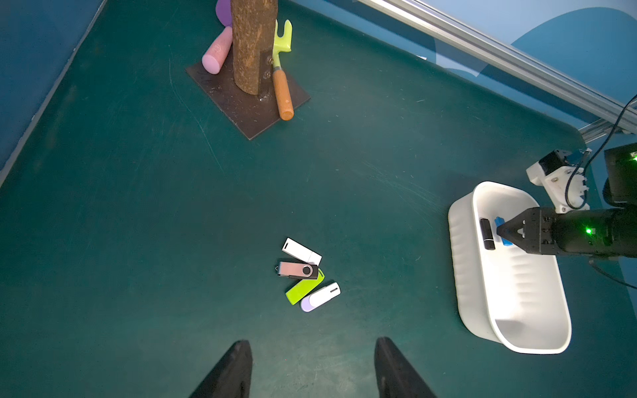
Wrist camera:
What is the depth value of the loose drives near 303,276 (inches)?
It's about 11.6 in away.
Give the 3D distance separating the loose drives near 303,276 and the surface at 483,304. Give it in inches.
Approximately 10.1 in.
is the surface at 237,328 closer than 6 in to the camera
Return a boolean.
false
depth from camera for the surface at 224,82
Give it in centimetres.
34.5 cm or so.
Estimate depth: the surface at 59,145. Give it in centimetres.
Roughly 26.8 cm.
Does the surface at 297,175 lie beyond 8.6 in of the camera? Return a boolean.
true
